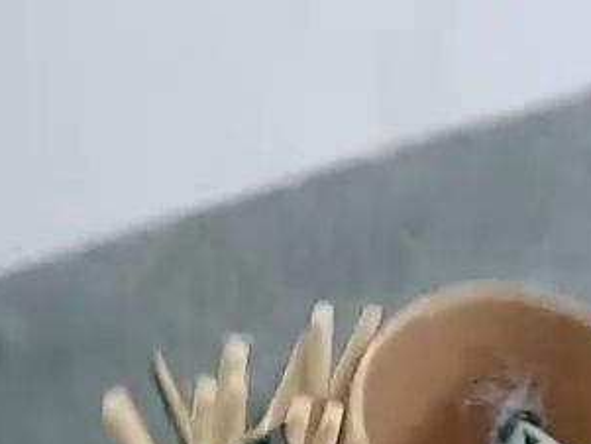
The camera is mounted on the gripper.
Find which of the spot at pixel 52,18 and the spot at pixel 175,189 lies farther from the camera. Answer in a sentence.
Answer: In this photo, of the spot at pixel 52,18 and the spot at pixel 175,189, the more distant one is the spot at pixel 175,189.
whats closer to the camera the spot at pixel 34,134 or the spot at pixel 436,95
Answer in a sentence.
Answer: Looking at the spot at pixel 34,134 and the spot at pixel 436,95, the camera sits closer to the spot at pixel 34,134.
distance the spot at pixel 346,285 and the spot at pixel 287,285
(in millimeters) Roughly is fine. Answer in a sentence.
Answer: In the real scene, the spot at pixel 346,285 and the spot at pixel 287,285 are separated by 33 mm, point to point.
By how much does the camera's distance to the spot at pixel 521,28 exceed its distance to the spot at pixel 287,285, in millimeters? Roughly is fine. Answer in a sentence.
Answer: Compared with the spot at pixel 287,285, the spot at pixel 521,28 is farther from the lens by 105 mm.
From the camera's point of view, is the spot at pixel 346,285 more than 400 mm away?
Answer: Yep
